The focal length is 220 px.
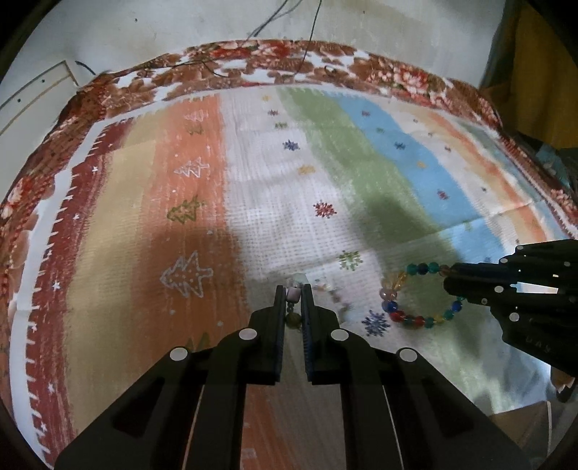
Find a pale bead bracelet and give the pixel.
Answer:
[293,295]

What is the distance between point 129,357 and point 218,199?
0.163 meters

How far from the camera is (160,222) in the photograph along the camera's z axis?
18.4 cm

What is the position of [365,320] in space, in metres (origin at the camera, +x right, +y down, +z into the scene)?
(0.055, 0.062, 0.153)

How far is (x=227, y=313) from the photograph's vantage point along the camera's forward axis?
0.147 m

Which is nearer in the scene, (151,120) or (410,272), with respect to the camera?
(410,272)

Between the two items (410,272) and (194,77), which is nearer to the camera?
(410,272)

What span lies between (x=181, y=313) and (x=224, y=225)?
0.278ft

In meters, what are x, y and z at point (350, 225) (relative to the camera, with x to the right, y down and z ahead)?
(0.055, -0.012, 0.207)

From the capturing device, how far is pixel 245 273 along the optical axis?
16.7cm

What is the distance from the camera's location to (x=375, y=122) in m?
0.363

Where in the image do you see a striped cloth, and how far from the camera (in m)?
(325, 169), 0.252 m

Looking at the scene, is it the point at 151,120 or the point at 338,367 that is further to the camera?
the point at 151,120

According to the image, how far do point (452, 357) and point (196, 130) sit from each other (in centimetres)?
41.4

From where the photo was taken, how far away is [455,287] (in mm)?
134

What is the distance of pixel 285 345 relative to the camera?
138 mm

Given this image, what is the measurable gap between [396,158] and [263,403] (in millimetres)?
339

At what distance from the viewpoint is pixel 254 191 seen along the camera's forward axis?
217 mm

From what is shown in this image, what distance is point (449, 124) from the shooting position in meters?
0.485
